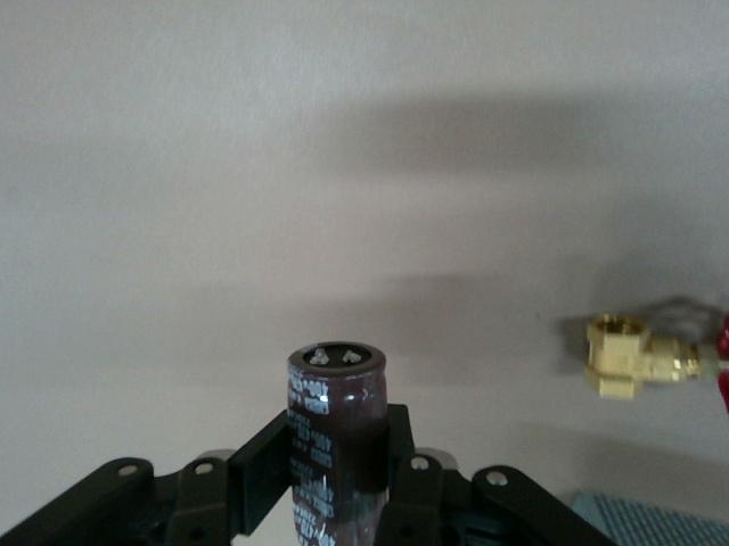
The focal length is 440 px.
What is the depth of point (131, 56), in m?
0.201
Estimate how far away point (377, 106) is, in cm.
19.9
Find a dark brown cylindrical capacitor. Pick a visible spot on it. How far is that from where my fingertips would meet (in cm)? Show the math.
Where the fingertips would meet: pixel (340, 444), depth ≈ 16.4 cm
Dark brown cylindrical capacitor: pixel (337, 389), depth ≈ 12.1 cm
Forward = object depth - fingertip depth = 12.1 - 16.4 = -4.3 cm
Right of the fingertips ≈ 0.2 cm
Down from the fingertips ≈ -3.2 cm
Straight-line distance = √(forward² + right² + down²) = √((-4.3)² + 0.2² + (-3.2)²) = 5.4 cm
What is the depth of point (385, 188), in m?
0.211
